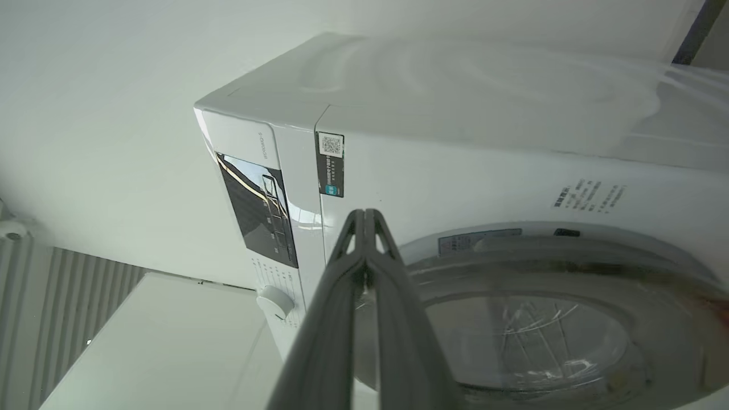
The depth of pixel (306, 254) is 35 cm.
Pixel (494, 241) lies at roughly 28 cm from the camera.
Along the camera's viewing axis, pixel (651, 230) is 24 cm out.
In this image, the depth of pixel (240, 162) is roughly 30 cm.
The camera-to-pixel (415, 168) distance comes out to 25 cm.
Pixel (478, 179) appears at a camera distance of 25 cm.
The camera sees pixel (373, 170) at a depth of 26 cm.
